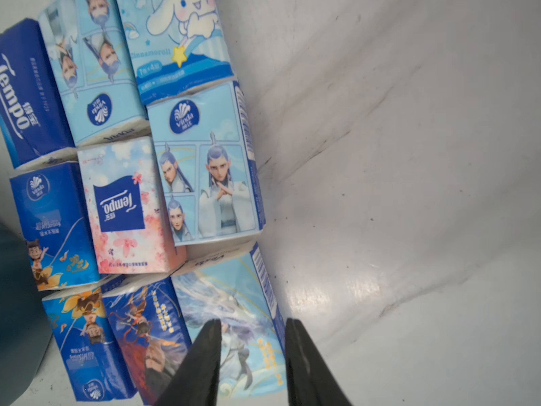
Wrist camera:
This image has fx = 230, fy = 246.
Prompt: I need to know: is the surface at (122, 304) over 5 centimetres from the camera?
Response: yes

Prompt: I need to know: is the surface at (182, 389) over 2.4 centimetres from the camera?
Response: yes

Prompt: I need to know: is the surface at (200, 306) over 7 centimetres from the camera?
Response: yes

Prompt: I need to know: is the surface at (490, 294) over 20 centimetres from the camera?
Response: no

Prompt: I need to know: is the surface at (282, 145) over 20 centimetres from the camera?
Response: no

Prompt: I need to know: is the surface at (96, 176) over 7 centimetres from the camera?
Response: yes

